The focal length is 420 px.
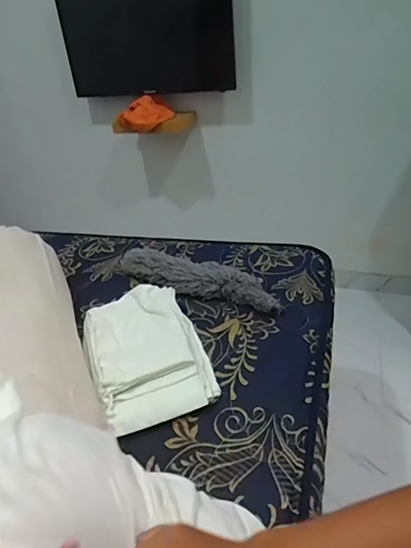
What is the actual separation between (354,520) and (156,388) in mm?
387

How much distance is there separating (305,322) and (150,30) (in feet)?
4.118

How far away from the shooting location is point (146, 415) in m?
0.655

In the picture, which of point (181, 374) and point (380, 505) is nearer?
point (380, 505)

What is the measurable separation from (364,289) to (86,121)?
1381mm

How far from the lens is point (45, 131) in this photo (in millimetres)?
1879

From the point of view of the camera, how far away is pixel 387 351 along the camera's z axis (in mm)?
1503

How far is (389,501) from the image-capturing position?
0.359 meters

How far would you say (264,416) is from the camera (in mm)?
646

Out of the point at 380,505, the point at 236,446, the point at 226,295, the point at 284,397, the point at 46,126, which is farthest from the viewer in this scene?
the point at 46,126

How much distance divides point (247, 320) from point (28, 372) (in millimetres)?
424

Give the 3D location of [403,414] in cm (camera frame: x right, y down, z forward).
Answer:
(60.3, 43.1, 127.1)

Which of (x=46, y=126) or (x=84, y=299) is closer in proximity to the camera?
(x=84, y=299)

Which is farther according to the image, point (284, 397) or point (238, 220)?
point (238, 220)

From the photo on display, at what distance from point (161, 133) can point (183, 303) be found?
36.10 inches

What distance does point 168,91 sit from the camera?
1.645m

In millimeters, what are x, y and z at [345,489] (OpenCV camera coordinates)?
(371, 573, 1102)

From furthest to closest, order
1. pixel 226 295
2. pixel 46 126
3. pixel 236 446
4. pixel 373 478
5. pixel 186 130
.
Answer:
pixel 46 126
pixel 186 130
pixel 373 478
pixel 226 295
pixel 236 446

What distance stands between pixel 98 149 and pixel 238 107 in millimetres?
653

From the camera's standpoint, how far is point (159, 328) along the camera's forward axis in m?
0.762

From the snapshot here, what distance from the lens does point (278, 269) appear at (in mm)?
997

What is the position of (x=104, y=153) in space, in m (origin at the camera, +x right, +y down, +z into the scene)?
(-0.450, -0.534, 1.844)

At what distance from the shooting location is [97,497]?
353 mm
